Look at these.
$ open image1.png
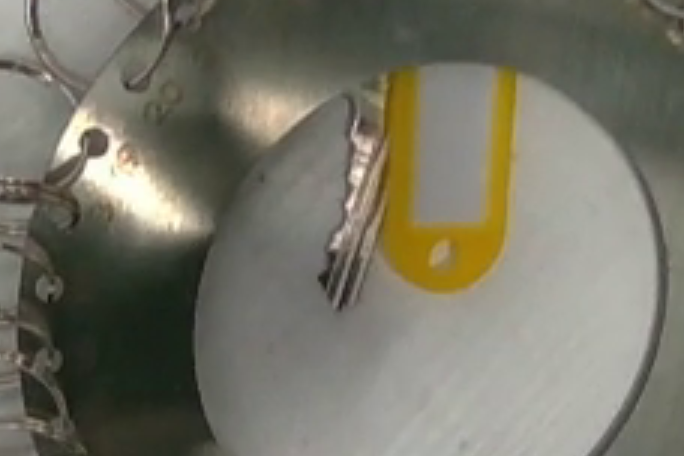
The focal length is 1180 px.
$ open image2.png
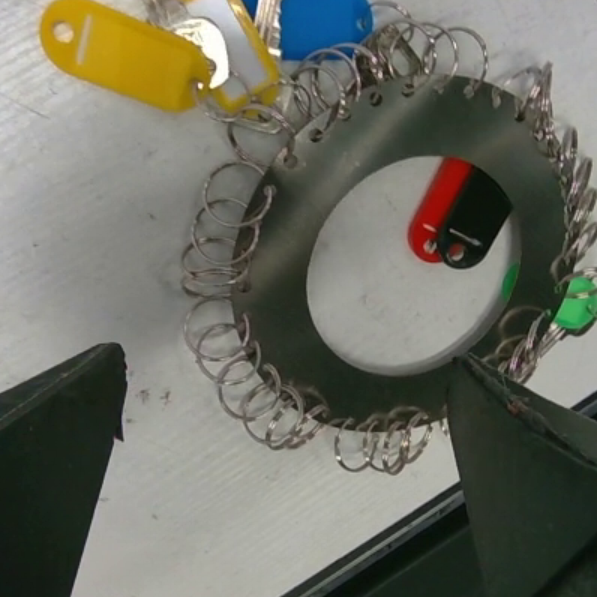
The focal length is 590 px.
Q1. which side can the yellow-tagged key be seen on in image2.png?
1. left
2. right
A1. 1

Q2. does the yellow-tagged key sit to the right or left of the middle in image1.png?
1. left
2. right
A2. 2

